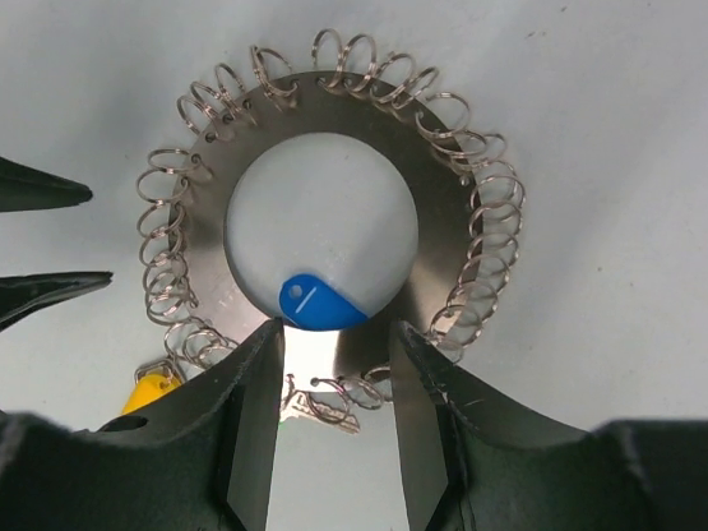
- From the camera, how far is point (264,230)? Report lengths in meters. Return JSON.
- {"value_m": 0.229}
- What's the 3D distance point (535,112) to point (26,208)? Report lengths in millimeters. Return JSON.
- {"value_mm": 211}
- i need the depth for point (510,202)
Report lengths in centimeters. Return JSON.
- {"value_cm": 21.7}
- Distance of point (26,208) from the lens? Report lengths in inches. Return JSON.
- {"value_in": 7.5}
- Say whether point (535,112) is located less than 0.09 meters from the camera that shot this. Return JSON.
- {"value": false}
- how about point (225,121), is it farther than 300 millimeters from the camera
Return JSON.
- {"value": false}
